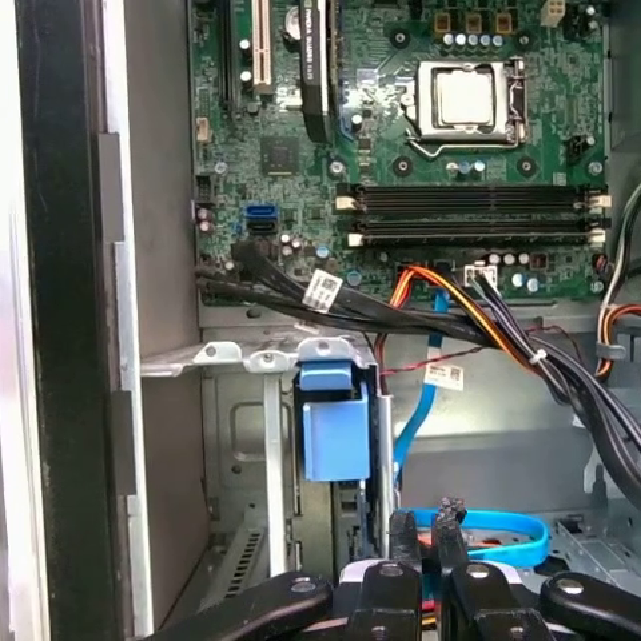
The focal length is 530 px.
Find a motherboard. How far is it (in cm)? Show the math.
Pixel: (375, 136)
Edges: (195, 150), (604, 150)
Apparent size = 604 - 195 = 409 px
Actual size ≈ 24.3 cm
Depth = focal length · actual size / apparent size = 530 · 24.3 / 409 = 31.5 cm
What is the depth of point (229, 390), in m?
0.32
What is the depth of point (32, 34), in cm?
14.5
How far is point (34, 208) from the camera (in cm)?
14.7
